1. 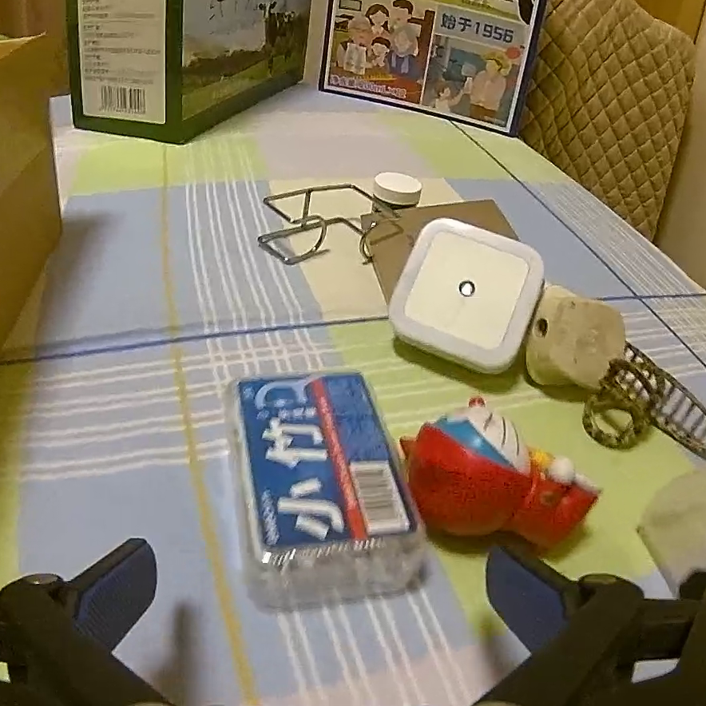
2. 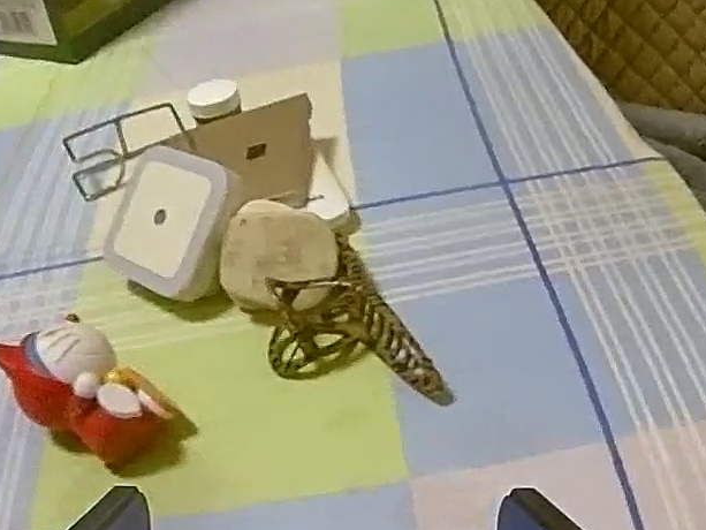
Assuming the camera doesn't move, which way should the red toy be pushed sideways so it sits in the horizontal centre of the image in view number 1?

left

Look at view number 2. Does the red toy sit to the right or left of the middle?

left

